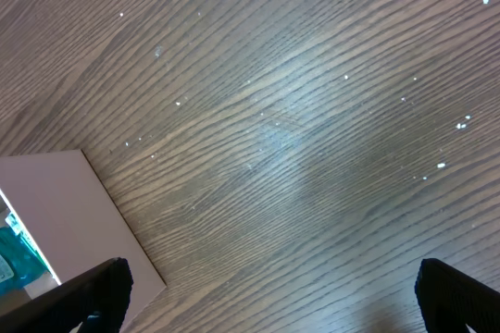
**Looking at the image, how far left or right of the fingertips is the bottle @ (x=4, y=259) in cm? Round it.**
30 cm to the left

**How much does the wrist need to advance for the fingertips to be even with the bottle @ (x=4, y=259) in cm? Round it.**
around 18 cm

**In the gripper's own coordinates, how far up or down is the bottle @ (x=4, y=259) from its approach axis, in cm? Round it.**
16 cm down

